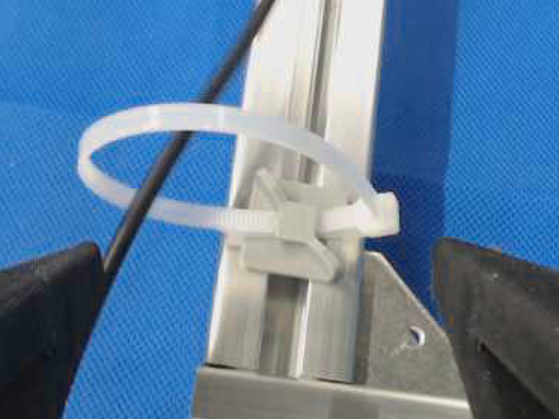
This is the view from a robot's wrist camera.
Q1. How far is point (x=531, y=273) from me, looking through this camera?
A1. 4.9 inches

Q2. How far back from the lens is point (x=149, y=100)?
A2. 9.5 inches

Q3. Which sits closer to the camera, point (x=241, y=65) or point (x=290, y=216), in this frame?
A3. point (x=290, y=216)

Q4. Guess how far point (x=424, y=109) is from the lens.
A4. 9.7 inches

